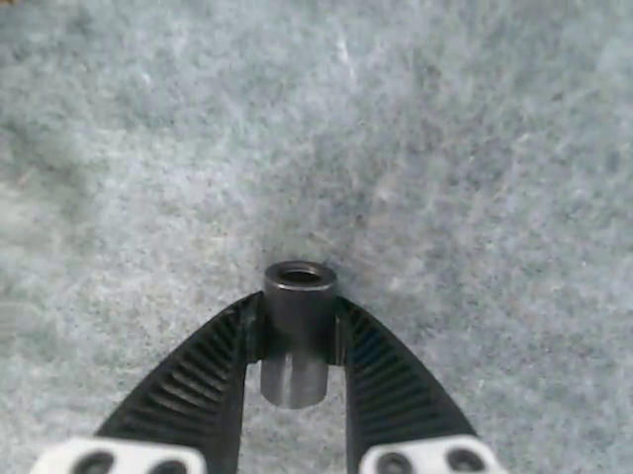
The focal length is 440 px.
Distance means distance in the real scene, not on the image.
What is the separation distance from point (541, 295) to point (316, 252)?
64mm

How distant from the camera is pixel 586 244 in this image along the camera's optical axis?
0.398ft

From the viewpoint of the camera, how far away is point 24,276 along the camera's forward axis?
125 mm

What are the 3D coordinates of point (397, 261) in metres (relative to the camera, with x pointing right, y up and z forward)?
(0.020, -0.006, 0.123)

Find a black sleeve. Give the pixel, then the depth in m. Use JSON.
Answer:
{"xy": [295, 341], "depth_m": 0.111}

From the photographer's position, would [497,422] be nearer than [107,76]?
No

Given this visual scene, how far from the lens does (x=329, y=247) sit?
0.122 m

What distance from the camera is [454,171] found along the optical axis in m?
0.115

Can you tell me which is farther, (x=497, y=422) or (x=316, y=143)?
(x=497, y=422)

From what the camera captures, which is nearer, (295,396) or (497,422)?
(295,396)

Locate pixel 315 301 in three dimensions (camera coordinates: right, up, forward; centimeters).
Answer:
(-0.3, -1.6, 10.9)

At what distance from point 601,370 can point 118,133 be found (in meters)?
0.152

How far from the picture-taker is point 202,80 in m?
0.110

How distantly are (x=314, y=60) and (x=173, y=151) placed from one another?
42mm

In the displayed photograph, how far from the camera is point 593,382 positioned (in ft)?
0.441

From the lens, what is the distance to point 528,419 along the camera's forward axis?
0.453 feet

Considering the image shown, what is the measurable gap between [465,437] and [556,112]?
0.266 ft

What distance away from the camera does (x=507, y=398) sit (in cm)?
13.6
